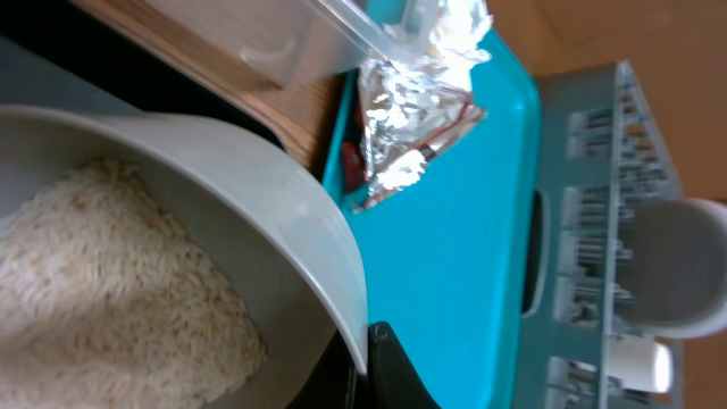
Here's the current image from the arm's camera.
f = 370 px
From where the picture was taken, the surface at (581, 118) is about forty-four centimetres away.
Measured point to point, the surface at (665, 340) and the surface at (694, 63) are forty-five centimetres apart.
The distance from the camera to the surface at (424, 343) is thirty-two centimetres.
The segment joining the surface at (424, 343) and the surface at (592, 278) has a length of twenty-one centimetres.
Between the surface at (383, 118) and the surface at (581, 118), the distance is thirty-three centimetres.
